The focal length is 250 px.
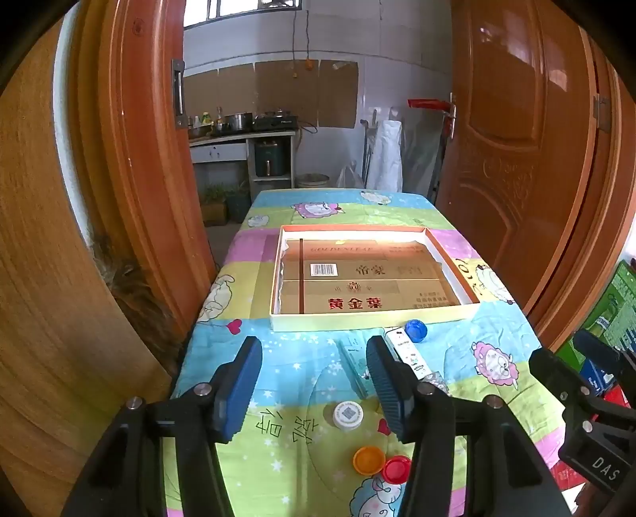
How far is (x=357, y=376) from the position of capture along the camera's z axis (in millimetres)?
254

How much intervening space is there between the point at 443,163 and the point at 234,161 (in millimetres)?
1591

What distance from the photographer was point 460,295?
35.0 cm

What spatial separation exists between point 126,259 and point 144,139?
0.448ft

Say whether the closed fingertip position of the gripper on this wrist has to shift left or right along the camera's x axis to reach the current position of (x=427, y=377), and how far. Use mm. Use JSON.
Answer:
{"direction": "right", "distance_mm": 123}

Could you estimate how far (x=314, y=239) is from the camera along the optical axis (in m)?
0.477

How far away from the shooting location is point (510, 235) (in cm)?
60.6

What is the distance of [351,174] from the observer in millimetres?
1426

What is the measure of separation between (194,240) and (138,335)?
15.6cm

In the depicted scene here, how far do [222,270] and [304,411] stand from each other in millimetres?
276

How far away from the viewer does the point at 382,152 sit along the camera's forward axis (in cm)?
138.1

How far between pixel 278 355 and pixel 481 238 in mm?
895

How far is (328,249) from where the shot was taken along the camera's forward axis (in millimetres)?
449

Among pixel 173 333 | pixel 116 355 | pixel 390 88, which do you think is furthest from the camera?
pixel 390 88

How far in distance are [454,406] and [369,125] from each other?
2.336m

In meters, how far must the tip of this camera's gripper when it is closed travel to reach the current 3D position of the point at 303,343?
0.168

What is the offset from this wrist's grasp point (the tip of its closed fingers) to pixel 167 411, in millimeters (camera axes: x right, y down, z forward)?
(-49, 10, -69)

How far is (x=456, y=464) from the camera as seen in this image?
6.41 inches

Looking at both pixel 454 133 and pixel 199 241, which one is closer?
pixel 199 241

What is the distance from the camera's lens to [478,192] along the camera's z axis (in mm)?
781

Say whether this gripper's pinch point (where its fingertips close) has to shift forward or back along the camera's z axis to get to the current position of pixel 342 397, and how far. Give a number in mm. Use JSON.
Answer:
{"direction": "forward", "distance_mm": 107}

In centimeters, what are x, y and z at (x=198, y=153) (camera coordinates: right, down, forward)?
(-87.2, -92.6, 149.6)

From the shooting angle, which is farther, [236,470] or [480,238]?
[480,238]

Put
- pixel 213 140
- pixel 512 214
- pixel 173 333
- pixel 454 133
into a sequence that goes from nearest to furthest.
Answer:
pixel 173 333, pixel 512 214, pixel 454 133, pixel 213 140

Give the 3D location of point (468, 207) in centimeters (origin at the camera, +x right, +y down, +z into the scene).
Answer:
(66.0, -30.5, 87.7)

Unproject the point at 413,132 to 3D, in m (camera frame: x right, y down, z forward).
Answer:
(0.920, -1.370, 1.871)
